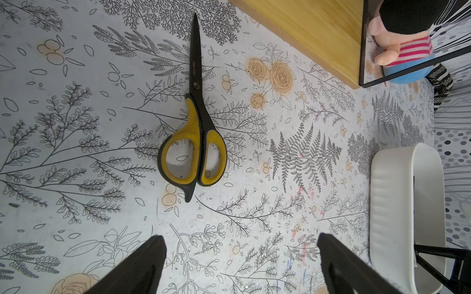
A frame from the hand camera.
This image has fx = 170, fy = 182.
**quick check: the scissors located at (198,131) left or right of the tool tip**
left

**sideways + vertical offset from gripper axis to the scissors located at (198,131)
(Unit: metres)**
left 0.038 m, up 0.029 m

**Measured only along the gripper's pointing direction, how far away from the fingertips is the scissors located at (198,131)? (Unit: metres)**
approximately 0.089 m

